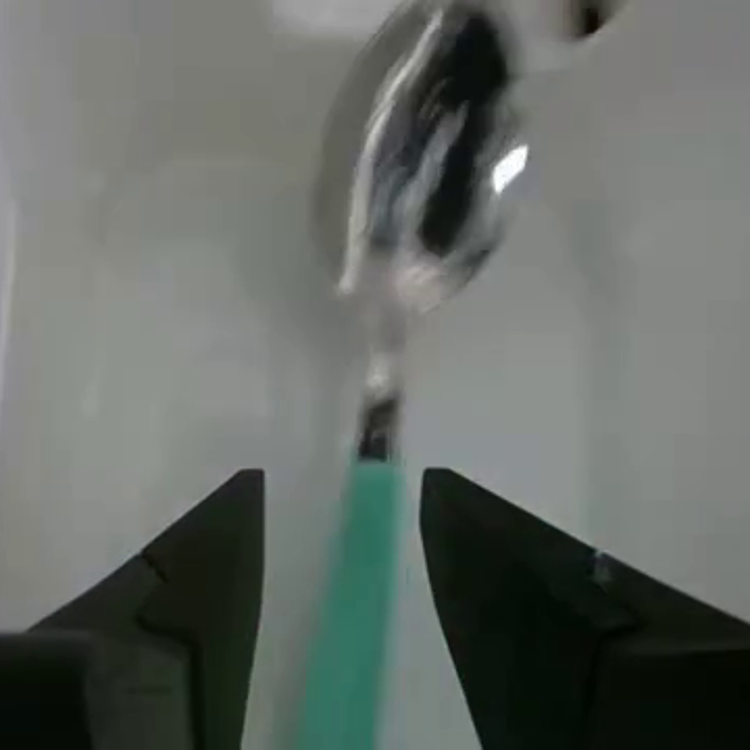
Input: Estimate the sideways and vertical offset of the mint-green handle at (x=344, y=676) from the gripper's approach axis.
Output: 0.2 in right, 2.6 in down
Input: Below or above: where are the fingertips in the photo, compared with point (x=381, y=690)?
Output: above
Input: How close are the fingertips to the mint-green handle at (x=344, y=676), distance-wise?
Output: around 2.8 in
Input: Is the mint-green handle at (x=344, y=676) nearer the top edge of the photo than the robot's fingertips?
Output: no
